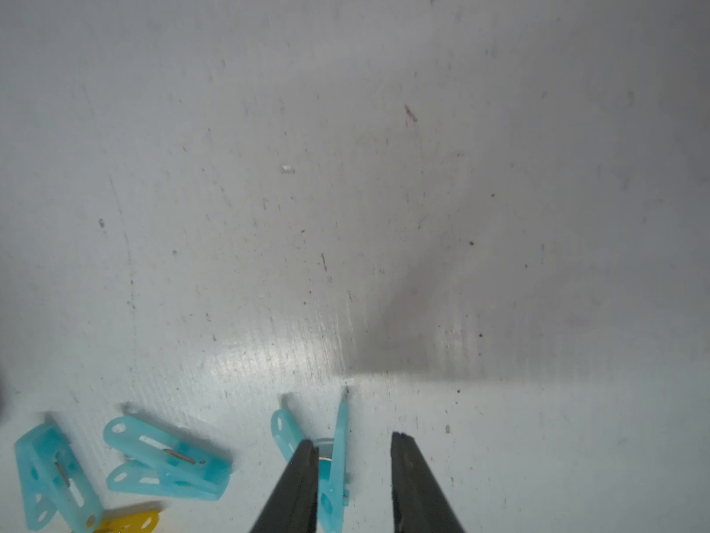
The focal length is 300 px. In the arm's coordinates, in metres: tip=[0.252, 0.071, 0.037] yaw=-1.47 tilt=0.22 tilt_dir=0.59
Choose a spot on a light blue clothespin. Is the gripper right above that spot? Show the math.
Light blue clothespin: at (55, 483)
Where the gripper would land: (340, 395)
Error right in the picture: about -0.130 m
Error up in the picture: about -0.049 m
Picture right, in the arm's axes = (cos(yaw), sin(yaw)) = (cos(-1.47), sin(-1.47)) = (0.101, -0.995)
Picture up, in the arm's axes = (-sin(yaw), cos(yaw)) = (0.995, 0.101)
Move = error right * picture right + error up * picture up = -0.130 * (0.101, -0.995) + (-0.049) * (0.995, 0.101) = (-0.062, 0.124) m
New position = tip + move = (0.252, 0.071) + (-0.062, 0.124) = (0.190, 0.195) m
Distance to move = sqrt((-0.062)^2 + 0.124^2) = 0.139 m
Lined up (within 0.02 m)? 0.139 >= 0.02, so no
